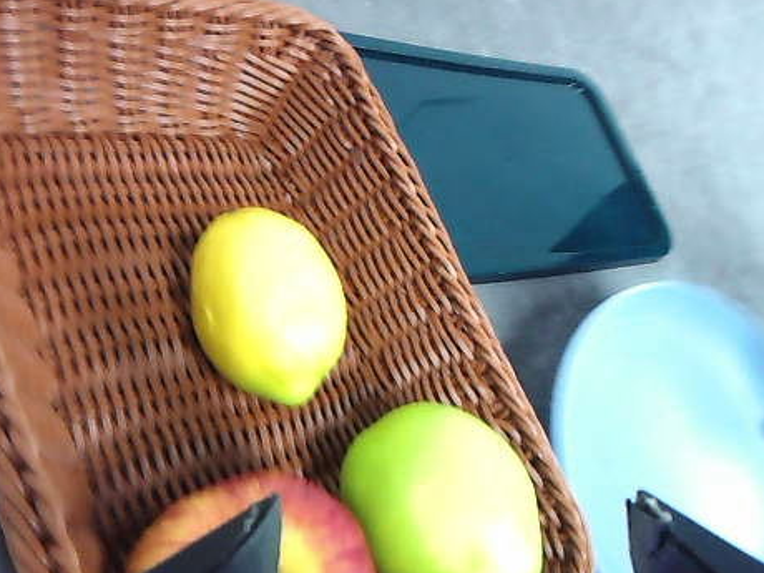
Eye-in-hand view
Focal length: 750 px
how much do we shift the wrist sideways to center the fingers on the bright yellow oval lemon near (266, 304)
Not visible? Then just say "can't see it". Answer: 69 millimeters to the left, approximately.
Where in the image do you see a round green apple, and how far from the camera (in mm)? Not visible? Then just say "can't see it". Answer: (445, 517), 255 millimeters
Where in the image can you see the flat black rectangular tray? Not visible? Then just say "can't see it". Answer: (520, 166)
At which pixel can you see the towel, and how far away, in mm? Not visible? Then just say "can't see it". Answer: can't see it
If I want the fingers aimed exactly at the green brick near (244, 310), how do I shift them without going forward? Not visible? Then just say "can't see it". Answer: can't see it
